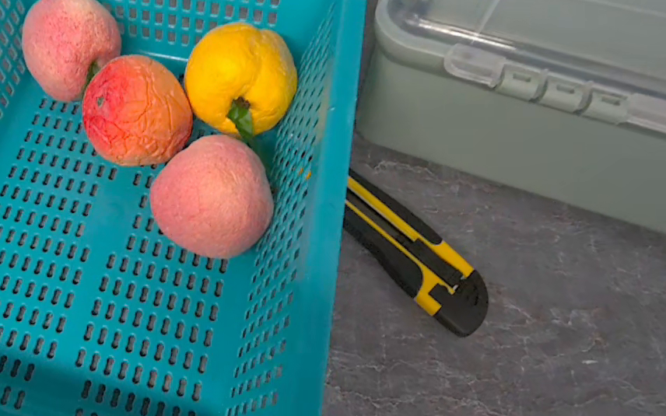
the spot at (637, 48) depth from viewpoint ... 12.2 in.
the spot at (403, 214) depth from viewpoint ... 14.7 in.
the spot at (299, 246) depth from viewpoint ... 10.1 in.
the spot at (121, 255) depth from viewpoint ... 12.7 in.
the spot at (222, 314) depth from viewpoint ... 12.7 in.
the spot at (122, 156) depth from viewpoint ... 12.5 in.
